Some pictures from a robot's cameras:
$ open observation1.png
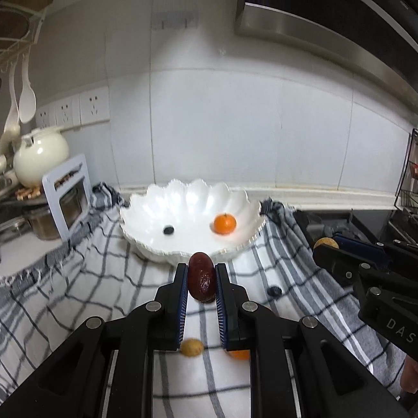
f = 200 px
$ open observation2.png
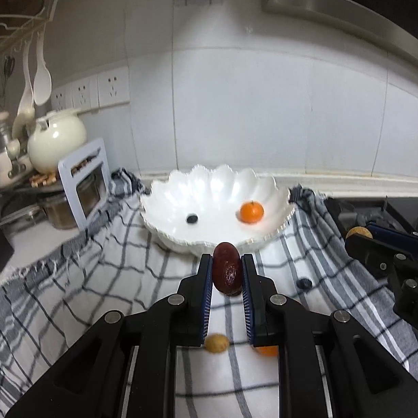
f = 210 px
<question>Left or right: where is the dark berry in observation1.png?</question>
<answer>right</answer>
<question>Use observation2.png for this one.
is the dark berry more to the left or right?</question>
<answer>right</answer>
